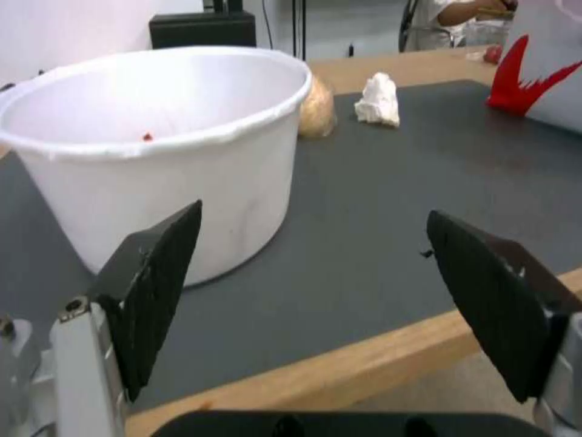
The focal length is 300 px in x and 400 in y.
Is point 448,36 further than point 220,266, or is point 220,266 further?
point 448,36

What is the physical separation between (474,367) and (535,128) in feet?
2.678

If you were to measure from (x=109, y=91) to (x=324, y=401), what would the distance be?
28.2cm

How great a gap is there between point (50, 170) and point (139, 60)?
0.177m

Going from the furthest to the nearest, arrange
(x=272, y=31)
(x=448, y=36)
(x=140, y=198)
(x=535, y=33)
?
(x=272, y=31)
(x=448, y=36)
(x=535, y=33)
(x=140, y=198)

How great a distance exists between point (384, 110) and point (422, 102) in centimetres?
13.6

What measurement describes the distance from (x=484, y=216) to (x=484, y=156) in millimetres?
113

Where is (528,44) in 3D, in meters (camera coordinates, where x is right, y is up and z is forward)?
(0.325, 0.180, 0.400)

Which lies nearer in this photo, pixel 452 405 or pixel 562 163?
pixel 562 163

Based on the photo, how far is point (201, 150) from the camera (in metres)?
0.156

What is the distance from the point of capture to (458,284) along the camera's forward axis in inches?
4.10

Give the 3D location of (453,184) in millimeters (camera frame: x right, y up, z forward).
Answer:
(171, 29, 309)

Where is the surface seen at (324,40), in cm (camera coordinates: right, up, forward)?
(36.0, 141.1, 307.9)

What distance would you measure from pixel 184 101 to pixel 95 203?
183 mm

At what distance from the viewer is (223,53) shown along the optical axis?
313 millimetres

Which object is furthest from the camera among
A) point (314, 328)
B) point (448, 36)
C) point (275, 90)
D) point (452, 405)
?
point (448, 36)

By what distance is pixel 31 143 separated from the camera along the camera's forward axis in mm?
147

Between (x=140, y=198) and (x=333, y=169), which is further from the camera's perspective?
(x=333, y=169)

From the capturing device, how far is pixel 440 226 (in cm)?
11.3

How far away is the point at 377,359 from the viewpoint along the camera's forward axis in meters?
0.175

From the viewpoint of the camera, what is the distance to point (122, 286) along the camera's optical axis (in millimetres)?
81

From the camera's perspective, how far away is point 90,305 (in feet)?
0.252

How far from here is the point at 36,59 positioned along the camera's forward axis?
0.606 metres
